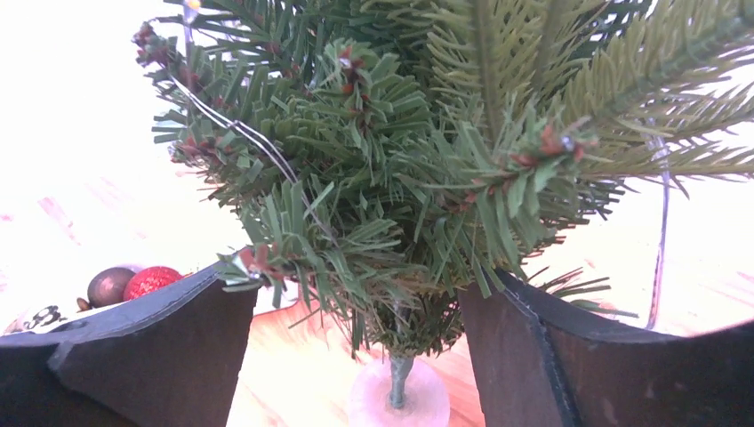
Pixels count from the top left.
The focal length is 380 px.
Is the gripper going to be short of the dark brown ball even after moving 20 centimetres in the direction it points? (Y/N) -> N
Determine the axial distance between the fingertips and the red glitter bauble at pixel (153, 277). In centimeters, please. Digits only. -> 10.6
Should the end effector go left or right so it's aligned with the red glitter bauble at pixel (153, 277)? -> left
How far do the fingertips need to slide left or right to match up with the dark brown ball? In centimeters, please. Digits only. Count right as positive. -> -26.1
